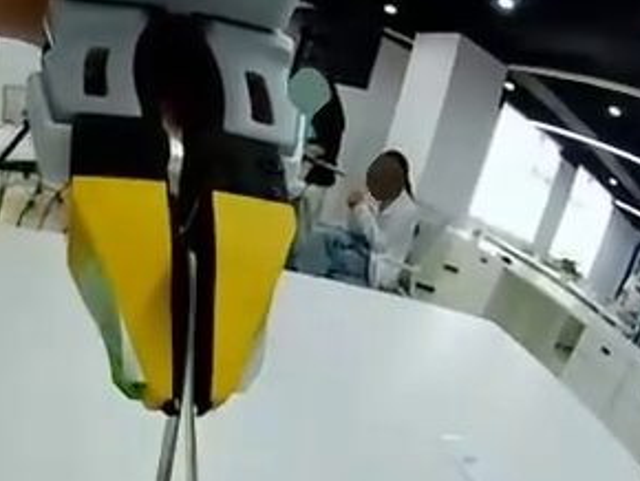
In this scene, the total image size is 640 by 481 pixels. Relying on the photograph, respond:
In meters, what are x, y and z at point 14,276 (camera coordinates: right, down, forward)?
(-0.355, 0.029, 0.463)

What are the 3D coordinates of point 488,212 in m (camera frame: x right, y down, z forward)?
(1.909, -0.390, 5.024)

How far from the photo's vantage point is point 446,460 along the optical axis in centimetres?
45.3

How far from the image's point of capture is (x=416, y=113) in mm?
4397

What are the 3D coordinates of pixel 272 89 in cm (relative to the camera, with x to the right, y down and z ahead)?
(-1.2, -4.7, 13.9)

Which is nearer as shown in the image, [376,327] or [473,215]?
[376,327]

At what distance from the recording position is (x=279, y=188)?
0.114 metres

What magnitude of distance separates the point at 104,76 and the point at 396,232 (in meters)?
2.474

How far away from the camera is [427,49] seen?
14.199ft

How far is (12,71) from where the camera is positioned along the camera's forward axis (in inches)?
131.03

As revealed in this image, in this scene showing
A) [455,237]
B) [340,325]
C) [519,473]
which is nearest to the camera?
[519,473]

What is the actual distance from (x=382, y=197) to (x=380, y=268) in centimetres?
39.8

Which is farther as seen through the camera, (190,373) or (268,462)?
(268,462)

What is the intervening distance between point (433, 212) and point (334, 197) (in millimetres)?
570

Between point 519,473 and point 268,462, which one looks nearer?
point 268,462

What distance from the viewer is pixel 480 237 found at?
3691mm

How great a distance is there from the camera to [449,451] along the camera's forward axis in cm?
47.1

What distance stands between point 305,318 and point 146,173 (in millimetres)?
587

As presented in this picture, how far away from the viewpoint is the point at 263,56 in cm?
14.8

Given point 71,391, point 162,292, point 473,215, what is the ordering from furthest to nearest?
1. point 473,215
2. point 71,391
3. point 162,292

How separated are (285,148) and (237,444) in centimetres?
29.5

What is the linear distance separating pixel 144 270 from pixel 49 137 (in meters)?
0.045

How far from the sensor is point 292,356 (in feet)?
1.760
